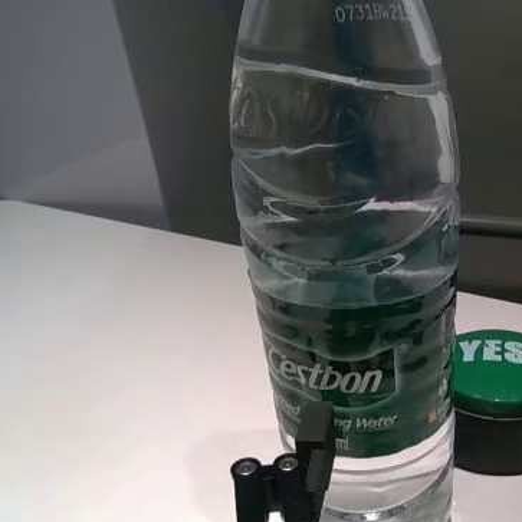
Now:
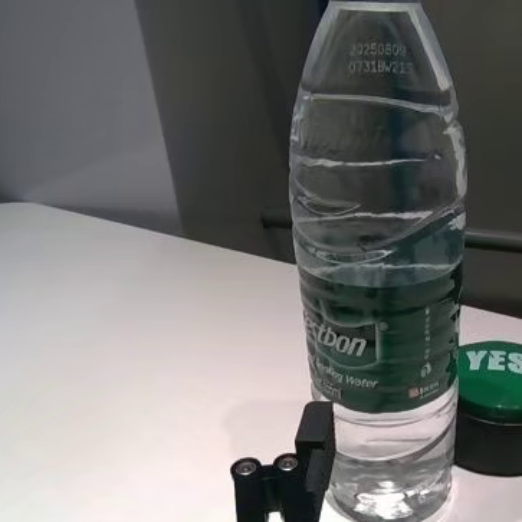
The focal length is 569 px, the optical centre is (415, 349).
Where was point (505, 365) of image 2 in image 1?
[501, 355]
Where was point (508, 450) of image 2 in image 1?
[506, 445]
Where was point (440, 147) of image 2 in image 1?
[420, 128]
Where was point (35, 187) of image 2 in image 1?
[16, 184]
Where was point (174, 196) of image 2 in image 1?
[159, 189]
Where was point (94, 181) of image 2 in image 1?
[76, 177]
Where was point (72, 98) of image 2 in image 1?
[49, 90]
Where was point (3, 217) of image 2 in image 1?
out of view
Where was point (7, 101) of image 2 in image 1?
out of view
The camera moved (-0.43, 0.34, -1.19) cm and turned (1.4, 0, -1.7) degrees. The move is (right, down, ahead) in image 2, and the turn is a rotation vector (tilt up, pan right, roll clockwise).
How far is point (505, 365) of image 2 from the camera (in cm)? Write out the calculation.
In image 1: (501, 355)
Lens distortion: small
Corrected for the turn = (501, 355) rotated by (-1.4, 0, 1.7) degrees = (501, 371)
Parallax in y = 371 - 365 = 6 px, too small to triangulate
Depth: about 29.6 cm
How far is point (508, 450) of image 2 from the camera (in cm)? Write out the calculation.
In image 1: (506, 445)
Lens distortion: small
Corrected for the turn = (506, 445) rotated by (-1.4, 0, 1.7) degrees = (503, 462)
Parallax in y = 462 - 450 = 12 px
Pixels from centre = 462 - 349 = 113 px
Depth = (focal length * move down - pixels from centre * move ahead) / parallax = (569 * 0.34 - 113 * (-1.19)) / 12 = (193.46 - (-134.47)) / 12 = 327.93 / 12 = 27.3 cm
